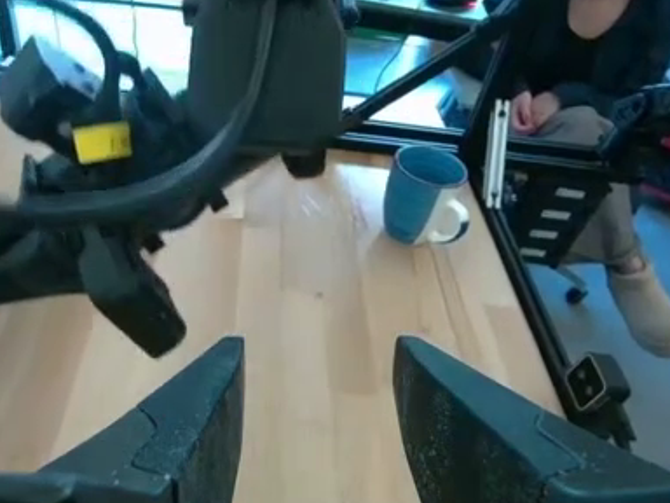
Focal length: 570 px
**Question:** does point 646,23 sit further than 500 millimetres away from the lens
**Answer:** yes

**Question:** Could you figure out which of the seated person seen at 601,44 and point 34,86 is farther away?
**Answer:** the seated person seen at 601,44

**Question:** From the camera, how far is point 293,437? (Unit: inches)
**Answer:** roughly 19.3 inches

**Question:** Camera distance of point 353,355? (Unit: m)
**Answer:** roughly 0.574 metres

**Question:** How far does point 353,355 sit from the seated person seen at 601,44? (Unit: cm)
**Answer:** roughly 115.4 centimetres

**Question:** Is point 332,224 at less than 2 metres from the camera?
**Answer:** yes

